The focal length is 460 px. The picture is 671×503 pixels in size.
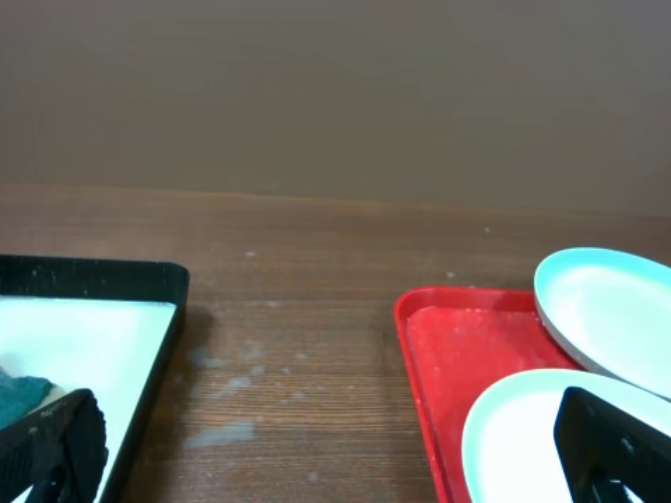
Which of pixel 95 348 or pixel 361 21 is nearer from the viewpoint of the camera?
pixel 95 348

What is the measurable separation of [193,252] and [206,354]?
15.4 centimetres

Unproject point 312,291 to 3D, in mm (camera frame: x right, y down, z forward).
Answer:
(-22, 37, 425)

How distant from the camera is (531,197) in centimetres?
63.5

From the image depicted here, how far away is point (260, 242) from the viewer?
1.627 ft

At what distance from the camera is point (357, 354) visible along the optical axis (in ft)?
1.169

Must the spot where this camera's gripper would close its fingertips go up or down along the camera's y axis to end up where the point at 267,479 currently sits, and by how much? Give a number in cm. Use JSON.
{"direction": "down", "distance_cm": 9.7}

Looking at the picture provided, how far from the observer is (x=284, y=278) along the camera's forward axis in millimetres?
439

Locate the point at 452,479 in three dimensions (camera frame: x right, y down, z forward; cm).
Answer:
(6.9, 13.6, 26.8)

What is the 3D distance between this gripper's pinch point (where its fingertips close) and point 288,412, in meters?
0.221

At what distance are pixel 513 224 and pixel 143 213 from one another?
1.530 feet

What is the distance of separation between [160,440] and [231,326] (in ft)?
0.376

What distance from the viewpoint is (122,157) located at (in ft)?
1.895

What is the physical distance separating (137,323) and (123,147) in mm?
308

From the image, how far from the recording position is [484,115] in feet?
1.876

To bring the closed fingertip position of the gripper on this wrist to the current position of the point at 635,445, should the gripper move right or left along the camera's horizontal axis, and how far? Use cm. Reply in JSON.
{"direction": "right", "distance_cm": 4.9}

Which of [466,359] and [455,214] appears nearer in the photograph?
[466,359]

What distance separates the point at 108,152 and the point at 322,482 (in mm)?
495

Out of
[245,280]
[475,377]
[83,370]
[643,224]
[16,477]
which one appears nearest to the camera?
[16,477]

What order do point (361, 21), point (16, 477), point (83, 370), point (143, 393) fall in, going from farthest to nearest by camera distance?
point (361, 21) → point (83, 370) → point (143, 393) → point (16, 477)

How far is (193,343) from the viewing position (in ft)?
1.150

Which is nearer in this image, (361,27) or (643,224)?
(361,27)

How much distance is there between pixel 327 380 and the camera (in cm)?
33.0

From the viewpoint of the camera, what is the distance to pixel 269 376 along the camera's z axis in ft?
1.074

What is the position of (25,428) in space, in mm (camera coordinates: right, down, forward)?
(-51, 29, 74)

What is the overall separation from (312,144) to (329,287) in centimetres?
22.6

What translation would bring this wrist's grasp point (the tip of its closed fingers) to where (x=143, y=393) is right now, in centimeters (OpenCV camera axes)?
(-11.2, 5.0, 17.0)
